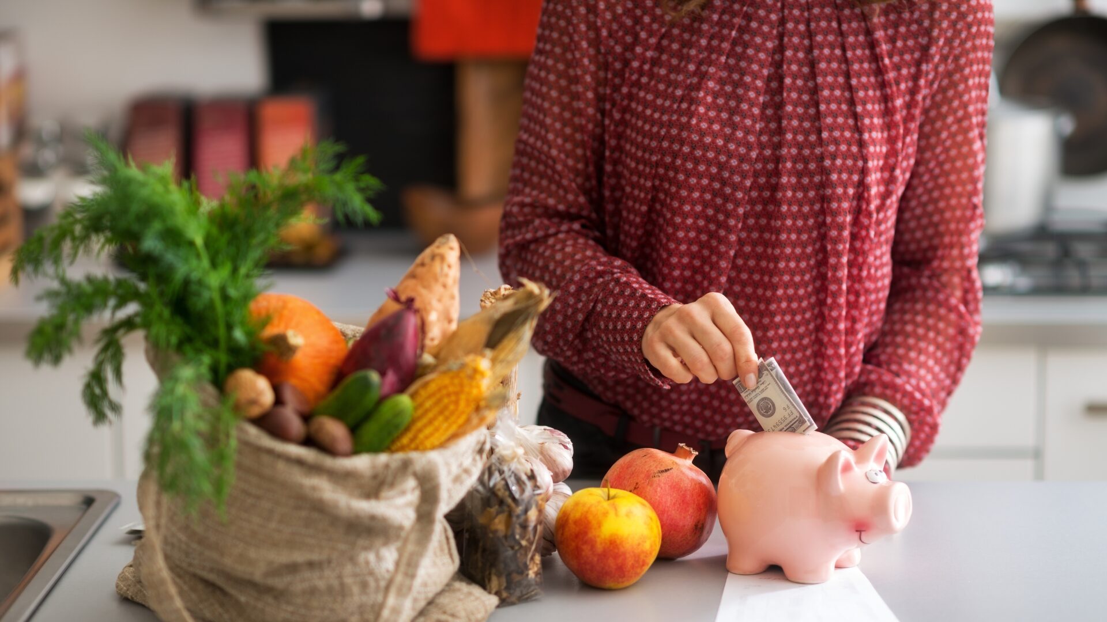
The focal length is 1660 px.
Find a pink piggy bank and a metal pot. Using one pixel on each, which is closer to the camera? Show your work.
Pink piggy bank: at (805, 503), depth ≈ 133.4 cm
Metal pot: at (1022, 165), depth ≈ 258.3 cm
Depths: 133.4 < 258.3
Answer: pink piggy bank
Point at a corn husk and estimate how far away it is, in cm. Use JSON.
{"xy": [499, 327], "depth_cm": 126.1}
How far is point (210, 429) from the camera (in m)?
1.168
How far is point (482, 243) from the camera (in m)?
2.800
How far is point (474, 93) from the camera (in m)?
2.873
